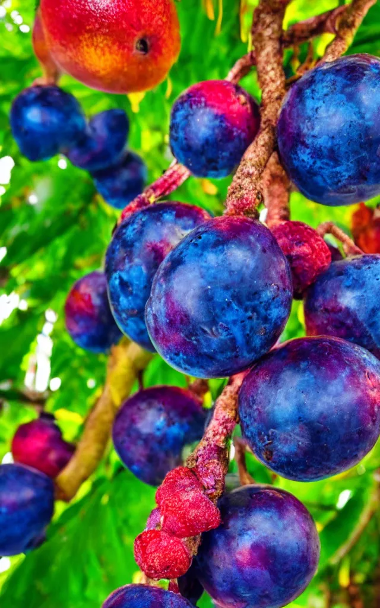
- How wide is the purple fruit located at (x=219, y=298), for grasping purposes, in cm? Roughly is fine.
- 3 centimetres
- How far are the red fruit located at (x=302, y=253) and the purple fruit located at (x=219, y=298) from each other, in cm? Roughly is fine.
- 3 centimetres
